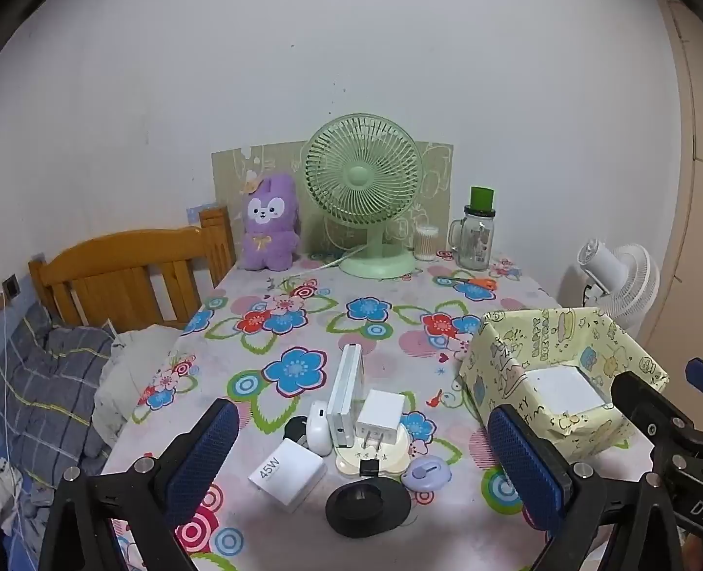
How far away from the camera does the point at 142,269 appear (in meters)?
0.728

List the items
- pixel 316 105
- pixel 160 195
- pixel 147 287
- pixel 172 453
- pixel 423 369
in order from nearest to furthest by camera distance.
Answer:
pixel 172 453 → pixel 423 369 → pixel 316 105 → pixel 160 195 → pixel 147 287

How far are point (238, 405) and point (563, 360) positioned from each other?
0.419 meters

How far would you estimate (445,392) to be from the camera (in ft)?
1.056

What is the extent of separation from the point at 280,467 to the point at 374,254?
0.502 meters

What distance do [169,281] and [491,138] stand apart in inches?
37.39

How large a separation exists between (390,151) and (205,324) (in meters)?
0.428

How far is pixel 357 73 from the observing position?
580 mm

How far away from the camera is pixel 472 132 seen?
25.28 inches

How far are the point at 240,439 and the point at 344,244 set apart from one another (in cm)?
56.9

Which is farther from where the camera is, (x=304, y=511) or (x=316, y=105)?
(x=316, y=105)

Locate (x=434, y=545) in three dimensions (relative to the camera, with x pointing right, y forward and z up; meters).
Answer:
(0.064, 0.162, -0.201)

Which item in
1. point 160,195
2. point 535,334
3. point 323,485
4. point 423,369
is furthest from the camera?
point 160,195

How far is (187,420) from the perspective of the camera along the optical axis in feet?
0.931

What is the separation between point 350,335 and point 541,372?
0.907 feet

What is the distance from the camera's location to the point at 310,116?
62.6 centimetres

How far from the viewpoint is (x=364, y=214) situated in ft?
1.743

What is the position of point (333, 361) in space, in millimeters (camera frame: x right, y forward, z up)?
(-24, 382, -99)

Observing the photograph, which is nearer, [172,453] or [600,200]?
[172,453]

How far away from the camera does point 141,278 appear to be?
0.738m

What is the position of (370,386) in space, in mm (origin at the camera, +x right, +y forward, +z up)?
(22, 338, -118)

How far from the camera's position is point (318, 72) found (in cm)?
57.6

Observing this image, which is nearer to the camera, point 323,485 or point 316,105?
point 323,485
